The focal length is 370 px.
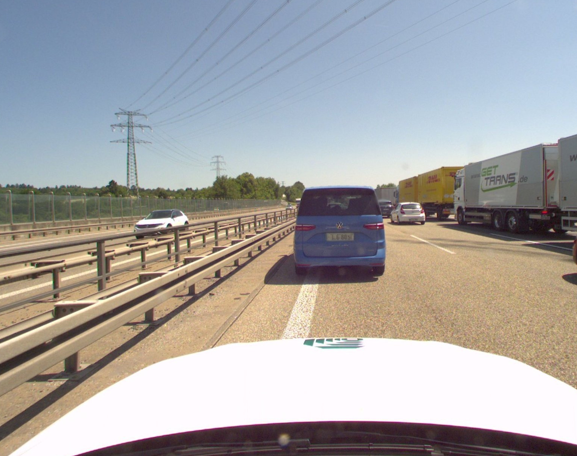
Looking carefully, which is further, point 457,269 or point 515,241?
point 515,241

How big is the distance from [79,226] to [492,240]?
110ft

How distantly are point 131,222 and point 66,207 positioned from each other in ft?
26.8

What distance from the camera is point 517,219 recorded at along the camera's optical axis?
15.0 m

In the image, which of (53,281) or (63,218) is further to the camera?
(63,218)

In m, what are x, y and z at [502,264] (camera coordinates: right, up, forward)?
(5.08, -0.85, 8.18)

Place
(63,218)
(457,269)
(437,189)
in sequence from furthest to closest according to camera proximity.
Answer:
(63,218) > (437,189) > (457,269)

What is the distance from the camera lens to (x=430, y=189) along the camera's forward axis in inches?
1150

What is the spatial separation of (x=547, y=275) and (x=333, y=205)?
4.49 meters

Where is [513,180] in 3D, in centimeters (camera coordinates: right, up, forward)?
(1004, 208, 1508)

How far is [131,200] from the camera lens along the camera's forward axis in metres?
45.2

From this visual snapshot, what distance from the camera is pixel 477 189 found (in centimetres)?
1916

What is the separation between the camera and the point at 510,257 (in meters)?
9.14

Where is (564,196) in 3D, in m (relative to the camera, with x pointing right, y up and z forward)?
(9.61, 1.05, 11.61)

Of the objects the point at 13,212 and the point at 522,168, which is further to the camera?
the point at 13,212

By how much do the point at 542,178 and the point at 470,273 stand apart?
8.63 m

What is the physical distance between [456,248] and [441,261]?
110 inches

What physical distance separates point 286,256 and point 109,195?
119 ft

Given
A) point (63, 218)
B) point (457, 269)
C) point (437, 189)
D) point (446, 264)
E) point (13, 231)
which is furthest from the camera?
point (63, 218)

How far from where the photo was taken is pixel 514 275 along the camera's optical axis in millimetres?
6998

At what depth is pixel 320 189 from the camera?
282 inches

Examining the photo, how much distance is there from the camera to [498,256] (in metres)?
9.30

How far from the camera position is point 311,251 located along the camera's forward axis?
7216mm
